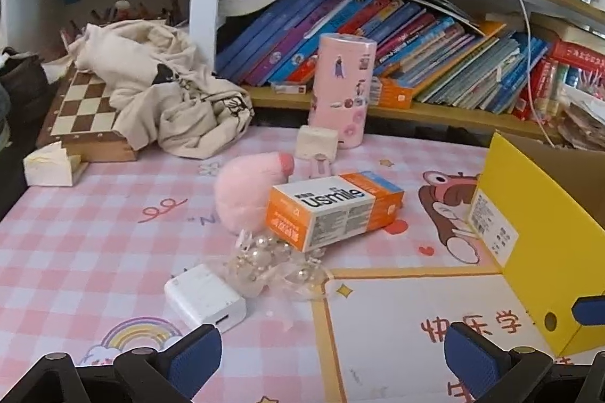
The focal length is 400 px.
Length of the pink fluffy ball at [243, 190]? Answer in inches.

~3.2 in

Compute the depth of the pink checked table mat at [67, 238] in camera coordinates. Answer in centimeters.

~34.9 cm

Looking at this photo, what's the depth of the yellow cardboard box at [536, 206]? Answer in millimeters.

~345 mm

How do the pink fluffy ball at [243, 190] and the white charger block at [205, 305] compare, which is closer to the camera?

the white charger block

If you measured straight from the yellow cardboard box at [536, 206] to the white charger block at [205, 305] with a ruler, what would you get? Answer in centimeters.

~30.4 cm

